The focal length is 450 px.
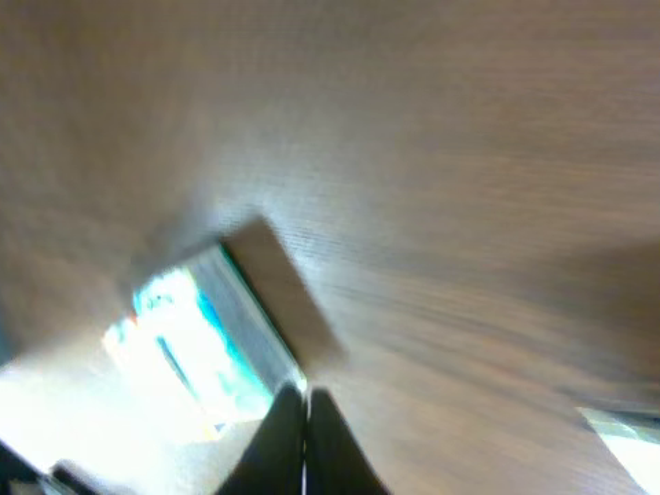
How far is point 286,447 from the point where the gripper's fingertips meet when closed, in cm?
2.8

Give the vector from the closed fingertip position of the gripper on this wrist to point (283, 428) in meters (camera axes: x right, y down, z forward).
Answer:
(-0.002, -0.005, -0.022)

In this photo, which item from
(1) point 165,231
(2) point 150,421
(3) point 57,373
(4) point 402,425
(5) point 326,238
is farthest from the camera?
(3) point 57,373

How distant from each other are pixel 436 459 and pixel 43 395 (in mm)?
411

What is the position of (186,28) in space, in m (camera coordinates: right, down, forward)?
(-0.054, -0.082, 0.162)

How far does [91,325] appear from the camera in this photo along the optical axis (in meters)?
0.30

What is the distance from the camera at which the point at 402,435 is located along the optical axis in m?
0.20

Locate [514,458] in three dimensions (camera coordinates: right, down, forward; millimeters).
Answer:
(69, 79, 170)

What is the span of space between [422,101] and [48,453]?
23.31 inches

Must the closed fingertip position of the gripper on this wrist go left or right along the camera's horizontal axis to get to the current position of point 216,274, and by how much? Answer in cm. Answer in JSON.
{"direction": "left", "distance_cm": 4.4}

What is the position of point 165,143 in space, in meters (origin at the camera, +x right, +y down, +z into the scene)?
(-0.073, -0.046, 0.192)

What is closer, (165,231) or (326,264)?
(326,264)

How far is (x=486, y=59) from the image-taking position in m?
0.12

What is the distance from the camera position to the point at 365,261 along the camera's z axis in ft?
0.55

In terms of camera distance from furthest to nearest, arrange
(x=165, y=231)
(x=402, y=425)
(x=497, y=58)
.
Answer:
1. (x=165, y=231)
2. (x=402, y=425)
3. (x=497, y=58)

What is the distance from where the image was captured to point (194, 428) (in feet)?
0.77

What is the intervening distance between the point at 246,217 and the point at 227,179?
1.8 cm

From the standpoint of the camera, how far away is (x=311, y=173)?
16.2 centimetres

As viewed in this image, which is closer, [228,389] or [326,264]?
[326,264]

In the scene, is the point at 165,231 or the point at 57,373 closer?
the point at 165,231

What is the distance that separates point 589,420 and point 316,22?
15.4 centimetres

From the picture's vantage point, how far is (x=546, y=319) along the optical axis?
142 mm

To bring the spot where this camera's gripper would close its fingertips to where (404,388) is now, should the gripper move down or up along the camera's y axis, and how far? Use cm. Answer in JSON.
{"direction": "down", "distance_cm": 2.2}

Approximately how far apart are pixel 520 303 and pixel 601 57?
0.236ft

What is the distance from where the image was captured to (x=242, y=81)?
15.9 cm

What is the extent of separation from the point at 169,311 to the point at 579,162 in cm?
16.6

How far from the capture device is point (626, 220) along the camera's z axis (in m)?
0.12
